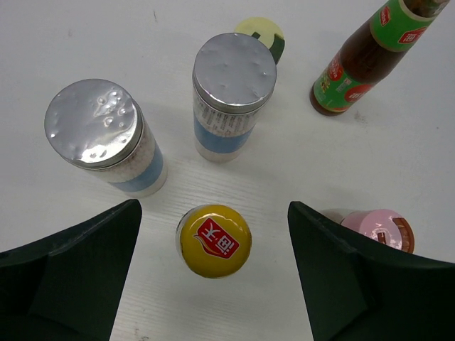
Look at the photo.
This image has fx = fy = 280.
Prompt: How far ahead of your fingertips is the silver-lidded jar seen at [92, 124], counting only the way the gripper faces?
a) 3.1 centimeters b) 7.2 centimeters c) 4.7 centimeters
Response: c

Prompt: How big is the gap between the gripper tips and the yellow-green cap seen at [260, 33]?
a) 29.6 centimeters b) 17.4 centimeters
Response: b

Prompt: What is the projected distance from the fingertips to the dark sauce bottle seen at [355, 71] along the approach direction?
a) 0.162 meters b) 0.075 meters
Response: a

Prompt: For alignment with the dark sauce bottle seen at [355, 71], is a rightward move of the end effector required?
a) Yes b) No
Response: a

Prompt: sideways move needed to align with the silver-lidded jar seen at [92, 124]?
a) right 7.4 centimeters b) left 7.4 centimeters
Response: b

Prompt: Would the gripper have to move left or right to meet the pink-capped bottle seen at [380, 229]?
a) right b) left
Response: a

